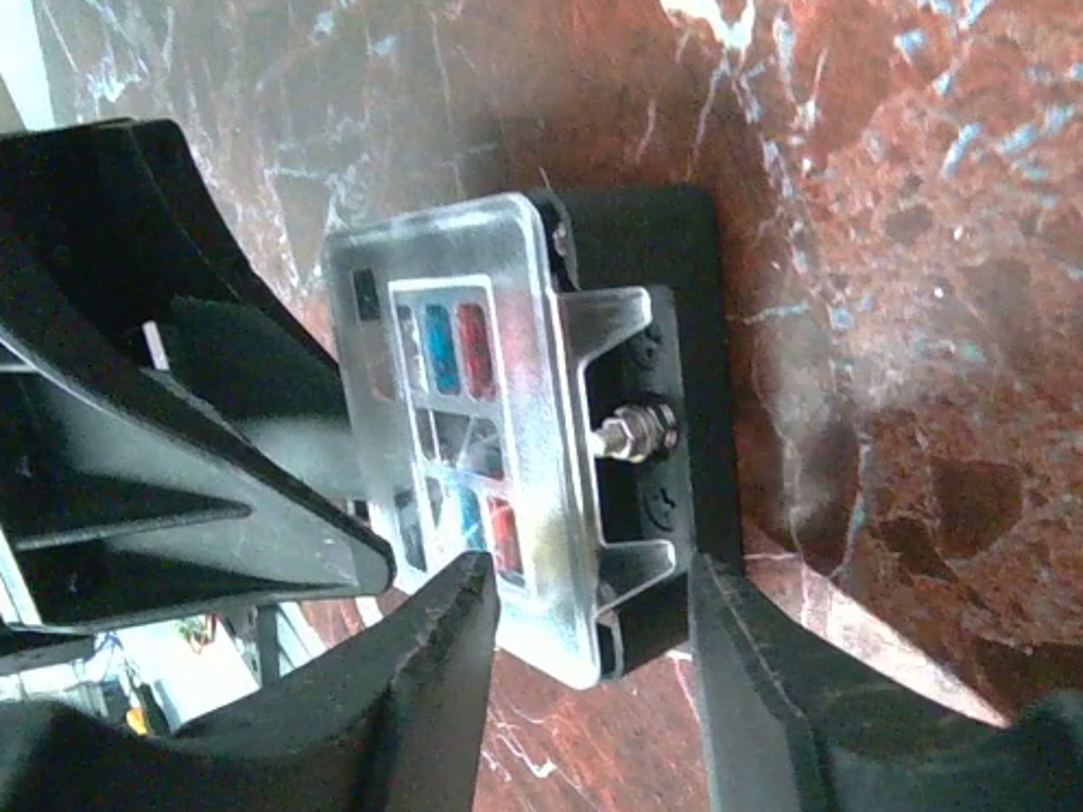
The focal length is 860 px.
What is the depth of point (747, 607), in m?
0.109
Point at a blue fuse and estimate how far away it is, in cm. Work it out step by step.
Location: (444, 363)
Edges: (435, 306), (448, 394)
Apparent size = √((448 - 435)² + (394 - 306)²) = 89 px
True size ≈ 1.6 cm
Depth = focal length · true size / apparent size = 860 · 1.6 / 89 = 15.5 cm
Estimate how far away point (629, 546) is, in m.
0.150
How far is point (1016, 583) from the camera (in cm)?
12.2
